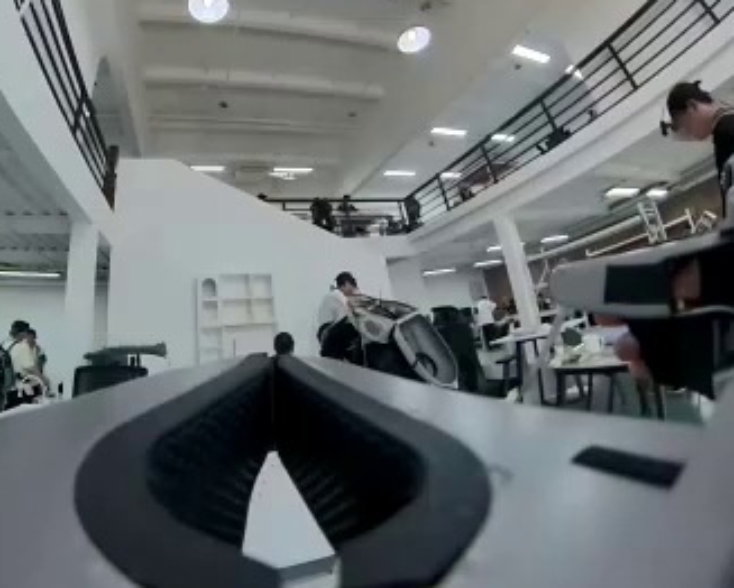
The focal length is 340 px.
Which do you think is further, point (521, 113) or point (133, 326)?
point (521, 113)

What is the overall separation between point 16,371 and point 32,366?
0.216 m

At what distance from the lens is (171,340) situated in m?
3.925

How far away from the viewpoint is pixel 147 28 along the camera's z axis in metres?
3.942

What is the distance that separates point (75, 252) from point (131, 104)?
349.4 cm

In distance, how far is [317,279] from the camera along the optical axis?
509.5 cm

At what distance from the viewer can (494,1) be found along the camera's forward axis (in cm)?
469.1

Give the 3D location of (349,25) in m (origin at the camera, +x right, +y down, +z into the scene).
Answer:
(-0.067, -5.199, 5.375)

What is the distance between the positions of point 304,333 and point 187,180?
9.255 feet

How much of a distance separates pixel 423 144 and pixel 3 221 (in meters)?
9.808

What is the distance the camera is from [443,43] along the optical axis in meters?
5.928

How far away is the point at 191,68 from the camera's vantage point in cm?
529.8

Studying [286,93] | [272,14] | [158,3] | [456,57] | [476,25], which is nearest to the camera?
[158,3]

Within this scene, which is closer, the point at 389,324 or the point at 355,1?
the point at 389,324

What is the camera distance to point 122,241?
3.777m

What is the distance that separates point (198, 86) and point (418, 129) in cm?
525.8

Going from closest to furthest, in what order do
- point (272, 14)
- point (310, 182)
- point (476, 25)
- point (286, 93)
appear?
point (272, 14) → point (476, 25) → point (286, 93) → point (310, 182)

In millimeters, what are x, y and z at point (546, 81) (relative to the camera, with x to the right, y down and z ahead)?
(4927, -4952, 7487)

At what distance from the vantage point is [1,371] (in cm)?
255.1

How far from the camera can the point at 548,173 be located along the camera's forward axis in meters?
4.984

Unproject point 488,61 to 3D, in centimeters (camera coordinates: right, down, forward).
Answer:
(253.8, -410.4, 546.5)

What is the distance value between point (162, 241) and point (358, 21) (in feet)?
18.427

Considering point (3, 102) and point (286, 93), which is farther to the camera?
point (286, 93)
